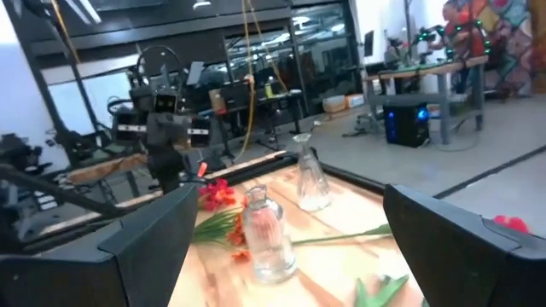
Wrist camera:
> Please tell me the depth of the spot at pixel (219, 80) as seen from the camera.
Roughly 4611 millimetres.
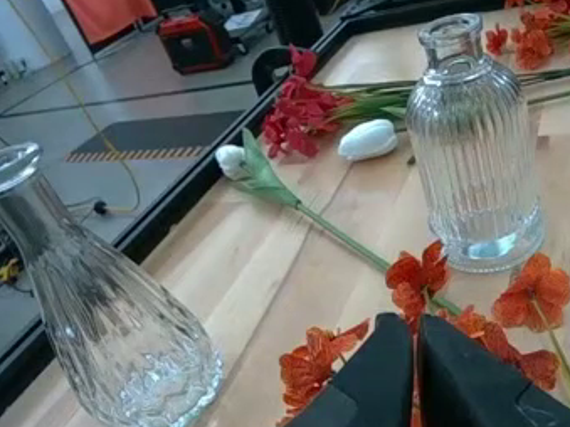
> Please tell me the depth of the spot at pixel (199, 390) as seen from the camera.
Roughly 277 millimetres.
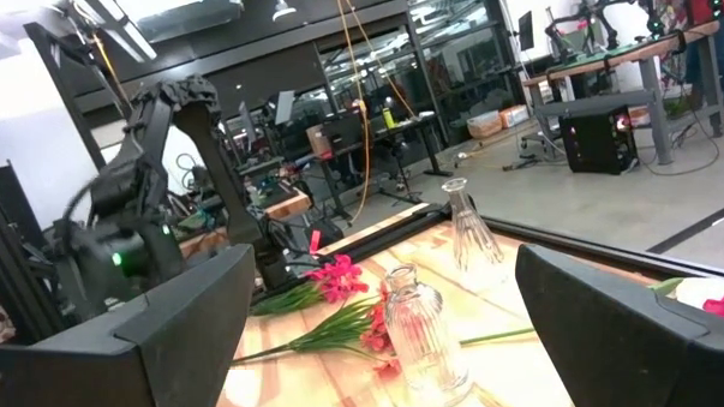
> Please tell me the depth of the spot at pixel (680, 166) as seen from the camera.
Roughly 2734 millimetres.
